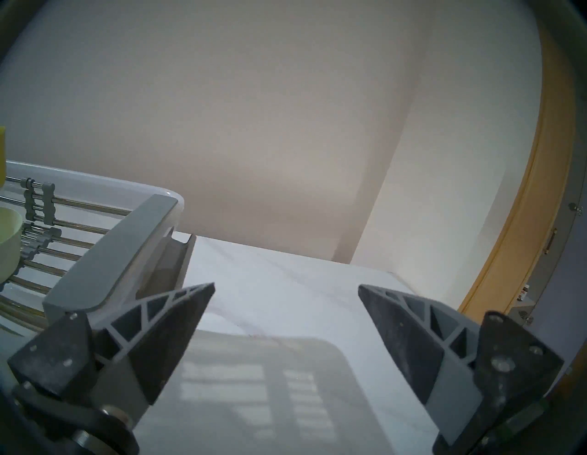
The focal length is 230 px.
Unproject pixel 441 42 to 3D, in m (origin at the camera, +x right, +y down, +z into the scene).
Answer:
(0.658, -0.793, 0.774)

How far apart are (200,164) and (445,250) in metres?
0.958

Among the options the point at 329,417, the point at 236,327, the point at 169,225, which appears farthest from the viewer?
the point at 236,327

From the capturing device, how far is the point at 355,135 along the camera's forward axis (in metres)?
0.955

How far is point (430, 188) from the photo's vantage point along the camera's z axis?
0.796m

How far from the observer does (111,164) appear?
2.644ft

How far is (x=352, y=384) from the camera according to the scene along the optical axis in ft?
1.179

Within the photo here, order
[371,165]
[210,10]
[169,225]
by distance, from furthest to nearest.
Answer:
[371,165]
[210,10]
[169,225]

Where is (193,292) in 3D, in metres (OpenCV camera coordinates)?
(-0.041, 0.029, 0.092)

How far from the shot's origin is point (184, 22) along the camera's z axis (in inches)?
26.13

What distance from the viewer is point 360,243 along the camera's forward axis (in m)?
1.139

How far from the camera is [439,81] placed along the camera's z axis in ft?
2.592

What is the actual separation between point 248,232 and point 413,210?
711 mm

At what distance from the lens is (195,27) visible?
682mm

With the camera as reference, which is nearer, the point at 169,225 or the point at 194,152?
the point at 169,225

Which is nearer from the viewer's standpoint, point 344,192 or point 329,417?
point 329,417

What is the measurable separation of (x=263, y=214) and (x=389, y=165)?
641mm

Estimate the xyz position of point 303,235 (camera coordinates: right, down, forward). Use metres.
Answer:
(0.064, 0.050, 1.086)

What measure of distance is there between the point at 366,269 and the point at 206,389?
2.350 feet

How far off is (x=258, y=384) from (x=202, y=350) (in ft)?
0.351

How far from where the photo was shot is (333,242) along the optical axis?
1134mm

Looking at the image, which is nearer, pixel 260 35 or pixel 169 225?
pixel 169 225

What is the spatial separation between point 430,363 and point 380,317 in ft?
0.105
